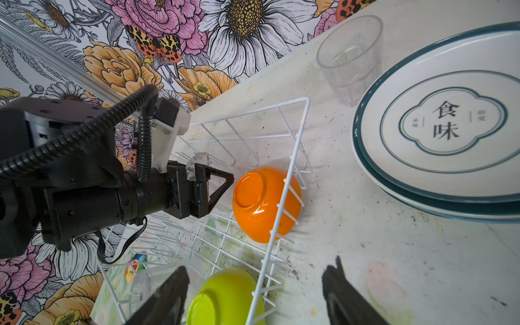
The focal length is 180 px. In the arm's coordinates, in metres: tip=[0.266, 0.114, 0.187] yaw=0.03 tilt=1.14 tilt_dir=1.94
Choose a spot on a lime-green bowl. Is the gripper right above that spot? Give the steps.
Lime-green bowl: pixel (221, 304)
Spot straight below the gripper: (343, 285)
Offset right in the picture ≈ -0.129 m
Offset up in the picture ≈ -0.015 m
Picture right, in the arm's axes = (cos(yaw), sin(yaw)) = (cos(0.03), sin(0.03)) = (1.000, 0.030)
Picture up, in the arm's axes = (-sin(yaw), cos(yaw)) = (-0.030, 1.000)
Move = offset right × picture right + offset up × picture up = -0.129 × (1.000, 0.030) + (-0.015) × (-0.030, 1.000) = (-0.129, -0.019) m
Goal = tip + move = (0.266, 0.114) + (-0.129, -0.019) = (0.137, 0.095) m
Distance to move = √((-0.129)² + (-0.019)²) = 0.130 m
Lined up (within 0.02 m)? 0.130 ≥ 0.02, so no
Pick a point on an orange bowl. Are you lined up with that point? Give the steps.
Orange bowl: pixel (259, 187)
Spot straight below the gripper: (343, 285)
Offset right in the picture ≈ -0.065 m
Offset up in the picture ≈ 0.111 m
Picture right, in the arm's axes = (cos(yaw), sin(yaw)) = (cos(0.03), sin(0.03)) = (1.000, 0.030)
Picture up, in the arm's axes = (-sin(yaw), cos(yaw)) = (-0.030, 1.000)
Move = offset right × picture right + offset up × picture up = -0.065 × (1.000, 0.030) + 0.111 × (-0.030, 1.000) = (-0.068, 0.109) m
Goal = tip + move = (0.266, 0.114) + (-0.068, 0.109) = (0.198, 0.223) m
Distance to move = √((-0.068)² + 0.109²) = 0.128 m
Lined up (within 0.02 m)? 0.128 ≥ 0.02, so no
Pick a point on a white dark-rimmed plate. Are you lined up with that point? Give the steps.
White dark-rimmed plate: pixel (436, 127)
Spot straight below the gripper: (343, 285)
Offset right in the picture ≈ 0.141 m
Offset up in the picture ≈ 0.137 m
Picture right, in the arm's axes = (cos(yaw), sin(yaw)) = (cos(0.03), sin(0.03)) = (1.000, 0.030)
Picture up, in the arm's axes = (-sin(yaw), cos(yaw)) = (-0.030, 1.000)
Move = offset right × picture right + offset up × picture up = 0.141 × (1.000, 0.030) + 0.137 × (-0.030, 1.000) = (0.137, 0.141) m
Goal = tip + move = (0.266, 0.114) + (0.137, 0.141) = (0.403, 0.255) m
Distance to move = √(0.137² + 0.141²) = 0.197 m
Lined up (within 0.02 m)? 0.197 ≥ 0.02, so no
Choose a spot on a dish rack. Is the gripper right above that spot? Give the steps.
Dish rack: pixel (172, 239)
Spot straight below the gripper: (343, 285)
Offset right in the picture ≈ -0.395 m
Offset up in the picture ≈ 0.109 m
Picture right, in the arm's axes = (cos(yaw), sin(yaw)) = (cos(0.03), sin(0.03)) = (1.000, 0.030)
Picture up, in the arm's axes = (-sin(yaw), cos(yaw)) = (-0.030, 1.000)
Move = offset right × picture right + offset up × picture up = -0.395 × (1.000, 0.030) + 0.109 × (-0.030, 1.000) = (-0.398, 0.097) m
Goal = tip + move = (0.266, 0.114) + (-0.398, 0.097) = (-0.132, 0.211) m
Distance to move = √((-0.398)² + 0.097²) = 0.410 m
Lined up (within 0.02 m)? 0.410 ≥ 0.02, so no
